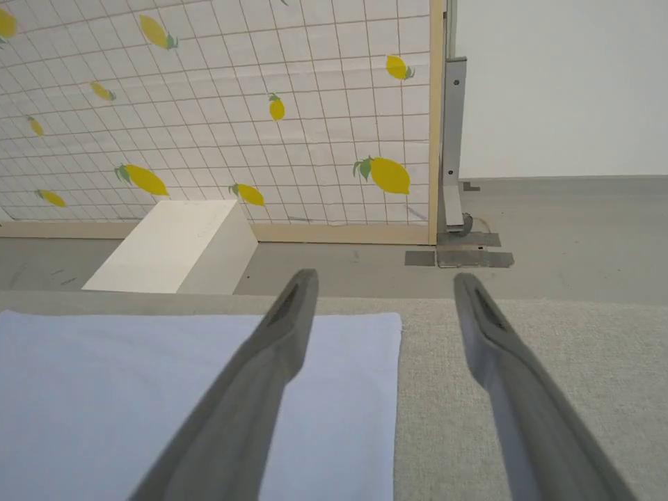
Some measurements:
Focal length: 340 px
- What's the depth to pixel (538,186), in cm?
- I'd estimate 85.7 cm.
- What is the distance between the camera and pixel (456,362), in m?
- Pixel (456,362) sits about 0.248 m away.
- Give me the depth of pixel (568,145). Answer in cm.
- I'd say 75.7 cm.
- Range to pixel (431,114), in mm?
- It's roughly 607 mm from the lens.
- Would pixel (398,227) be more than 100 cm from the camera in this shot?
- nope
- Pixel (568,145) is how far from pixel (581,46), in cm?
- ~22.1 cm
